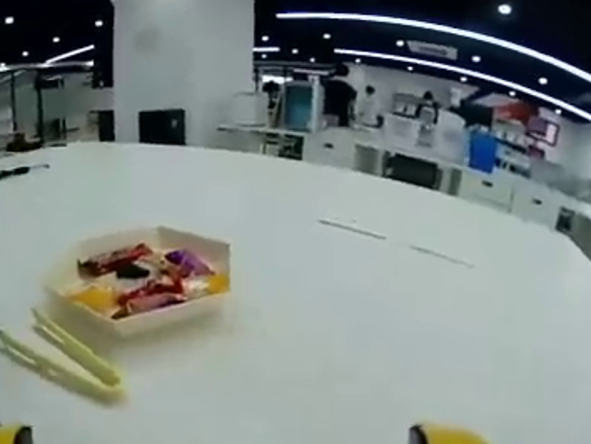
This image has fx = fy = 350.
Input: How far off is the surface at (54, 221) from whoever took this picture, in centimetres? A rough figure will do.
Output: Its depth is about 53 centimetres.
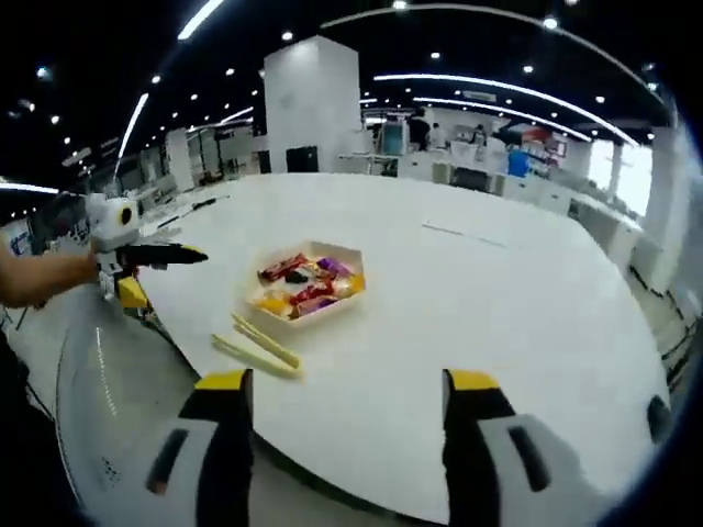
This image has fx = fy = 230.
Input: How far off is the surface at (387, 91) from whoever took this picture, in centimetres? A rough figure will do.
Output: Its depth is about 473 centimetres.
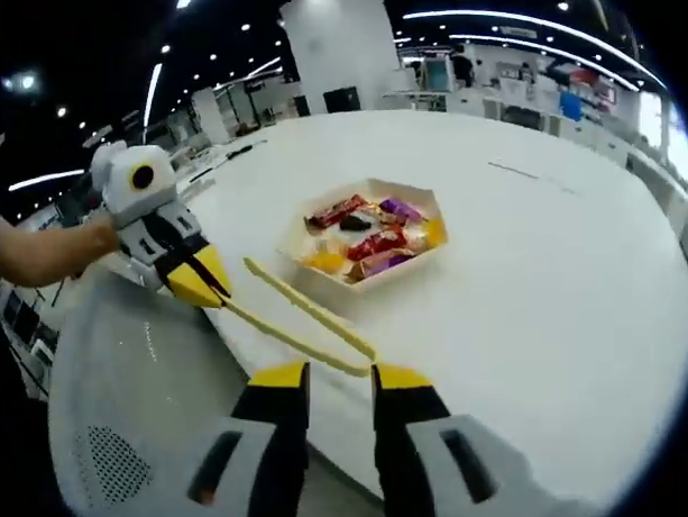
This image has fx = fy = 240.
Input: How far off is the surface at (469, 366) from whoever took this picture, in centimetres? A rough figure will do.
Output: Its depth is about 16 centimetres.
